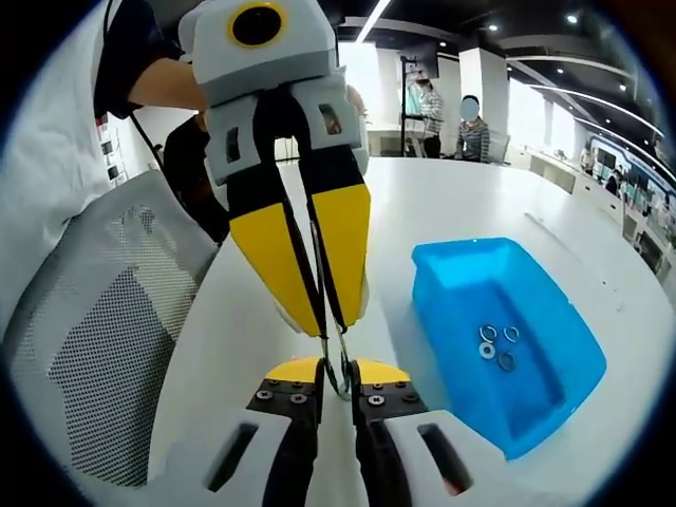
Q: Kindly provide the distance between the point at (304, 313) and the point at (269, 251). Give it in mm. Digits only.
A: 22
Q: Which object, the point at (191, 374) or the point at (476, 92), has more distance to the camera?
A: point at (476, 92)
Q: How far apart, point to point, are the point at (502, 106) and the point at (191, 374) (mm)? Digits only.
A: 4916
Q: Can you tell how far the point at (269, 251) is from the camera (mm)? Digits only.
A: 70
